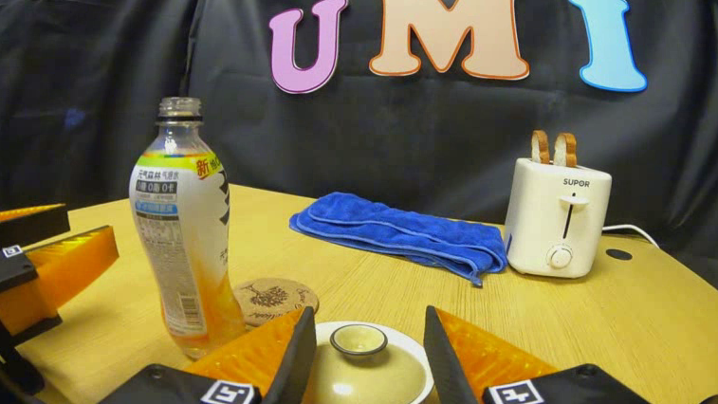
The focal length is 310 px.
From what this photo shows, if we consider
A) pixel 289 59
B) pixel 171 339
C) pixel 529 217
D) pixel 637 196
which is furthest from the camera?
pixel 289 59

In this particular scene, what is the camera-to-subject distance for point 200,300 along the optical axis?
0.515 feet

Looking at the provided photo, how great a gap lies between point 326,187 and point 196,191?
708 millimetres

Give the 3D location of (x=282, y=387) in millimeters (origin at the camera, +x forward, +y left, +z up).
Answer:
(80, 26, -68)

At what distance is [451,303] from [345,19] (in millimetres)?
845

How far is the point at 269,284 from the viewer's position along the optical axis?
0.32m

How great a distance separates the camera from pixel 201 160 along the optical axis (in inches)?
5.82

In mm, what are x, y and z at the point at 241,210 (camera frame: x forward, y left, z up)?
(631, 256, -23)

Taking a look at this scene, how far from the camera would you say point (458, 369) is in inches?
3.47

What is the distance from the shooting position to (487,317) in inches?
10.98

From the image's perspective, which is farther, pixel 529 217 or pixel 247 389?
pixel 529 217

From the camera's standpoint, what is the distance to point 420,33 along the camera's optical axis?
0.64m

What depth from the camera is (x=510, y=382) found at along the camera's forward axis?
7.5 centimetres

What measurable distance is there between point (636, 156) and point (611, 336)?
488mm

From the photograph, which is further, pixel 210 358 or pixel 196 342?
pixel 196 342

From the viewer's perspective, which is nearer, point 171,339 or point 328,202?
point 171,339

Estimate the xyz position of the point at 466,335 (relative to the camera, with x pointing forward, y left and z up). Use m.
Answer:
(0.114, -0.045, -0.066)

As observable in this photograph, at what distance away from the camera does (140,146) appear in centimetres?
96.5

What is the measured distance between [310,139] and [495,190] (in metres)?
0.52

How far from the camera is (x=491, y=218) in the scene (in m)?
0.68

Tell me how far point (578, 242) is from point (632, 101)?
0.45 metres

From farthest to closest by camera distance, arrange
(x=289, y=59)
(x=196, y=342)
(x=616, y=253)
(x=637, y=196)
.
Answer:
(x=289, y=59), (x=637, y=196), (x=616, y=253), (x=196, y=342)

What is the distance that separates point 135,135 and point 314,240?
39.20 inches
